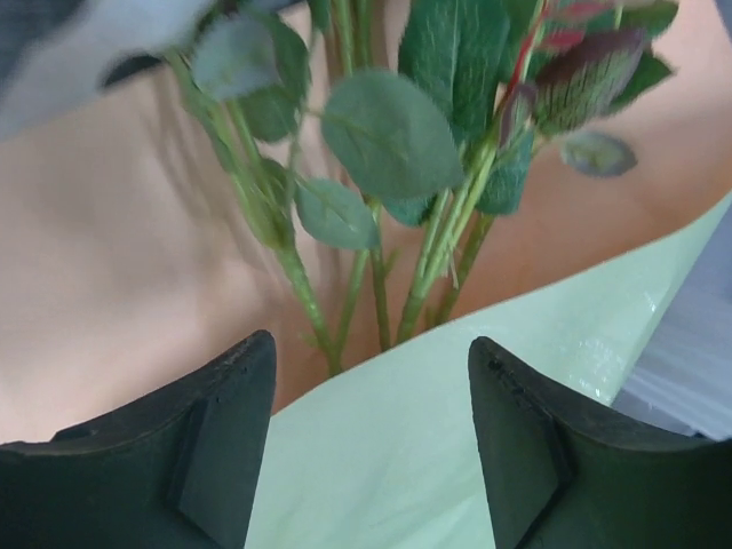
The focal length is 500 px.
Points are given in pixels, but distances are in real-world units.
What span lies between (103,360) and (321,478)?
88 millimetres

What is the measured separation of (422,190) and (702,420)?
257 mm

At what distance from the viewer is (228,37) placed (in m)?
0.113

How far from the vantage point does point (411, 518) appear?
0.749 ft

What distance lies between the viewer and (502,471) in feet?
0.331

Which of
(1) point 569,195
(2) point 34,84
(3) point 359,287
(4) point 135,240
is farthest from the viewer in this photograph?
(1) point 569,195

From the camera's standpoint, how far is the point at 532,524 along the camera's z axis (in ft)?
0.270

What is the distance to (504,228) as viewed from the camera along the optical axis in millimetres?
246

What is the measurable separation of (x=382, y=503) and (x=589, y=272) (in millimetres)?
129

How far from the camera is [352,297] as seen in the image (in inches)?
8.01

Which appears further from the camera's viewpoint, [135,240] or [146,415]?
[135,240]

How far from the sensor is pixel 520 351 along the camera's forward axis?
0.639ft

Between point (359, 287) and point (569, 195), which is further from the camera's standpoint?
point (569, 195)

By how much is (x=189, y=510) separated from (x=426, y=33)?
0.420 feet

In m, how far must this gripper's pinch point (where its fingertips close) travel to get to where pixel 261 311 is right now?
0.057

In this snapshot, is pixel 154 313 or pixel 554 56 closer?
pixel 554 56

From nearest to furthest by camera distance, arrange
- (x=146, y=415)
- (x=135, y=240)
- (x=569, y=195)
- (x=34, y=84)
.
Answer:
(x=146, y=415), (x=34, y=84), (x=135, y=240), (x=569, y=195)

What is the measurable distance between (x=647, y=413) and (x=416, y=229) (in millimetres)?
204

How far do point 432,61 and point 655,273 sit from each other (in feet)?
0.425

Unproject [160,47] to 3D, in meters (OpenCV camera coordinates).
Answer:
(-0.045, -0.049, 0.108)

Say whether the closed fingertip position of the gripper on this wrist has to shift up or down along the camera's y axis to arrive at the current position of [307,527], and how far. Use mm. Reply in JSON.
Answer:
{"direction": "down", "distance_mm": 82}

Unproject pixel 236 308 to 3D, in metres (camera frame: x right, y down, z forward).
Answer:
(-0.048, 0.012, 0.183)

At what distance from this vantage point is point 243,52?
117mm

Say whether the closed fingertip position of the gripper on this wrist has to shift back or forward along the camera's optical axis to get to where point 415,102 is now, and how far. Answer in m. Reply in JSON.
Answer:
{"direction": "back", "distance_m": 0.024}

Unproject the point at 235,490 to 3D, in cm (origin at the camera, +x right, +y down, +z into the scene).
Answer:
(-2.8, 4.6, 10.4)

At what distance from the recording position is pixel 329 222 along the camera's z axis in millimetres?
152

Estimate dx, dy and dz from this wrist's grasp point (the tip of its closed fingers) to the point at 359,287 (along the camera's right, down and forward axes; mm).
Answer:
(-3, -13, 57)
